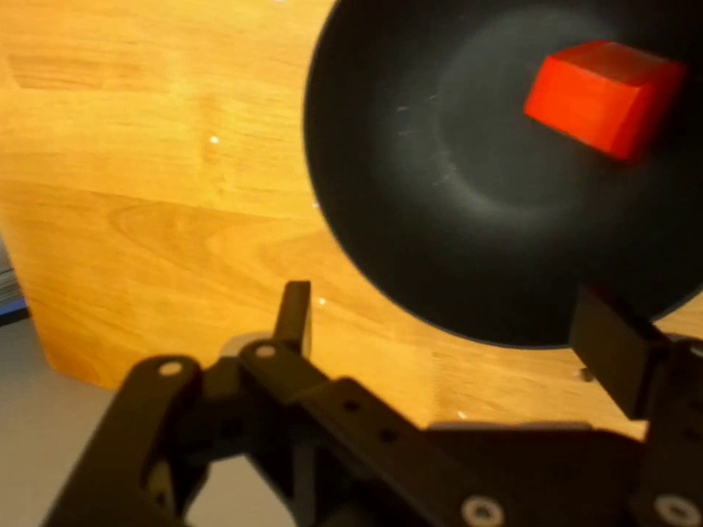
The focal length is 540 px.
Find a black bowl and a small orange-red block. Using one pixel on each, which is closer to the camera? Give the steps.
Black bowl: pixel (482, 213), depth ~ 27.4 cm
Small orange-red block: pixel (605, 86), depth ~ 19.9 cm
Compare the depths: 19.9 < 27.4
Answer: small orange-red block
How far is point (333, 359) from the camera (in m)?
0.38
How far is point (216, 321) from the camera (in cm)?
42.4
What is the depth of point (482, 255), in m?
0.27
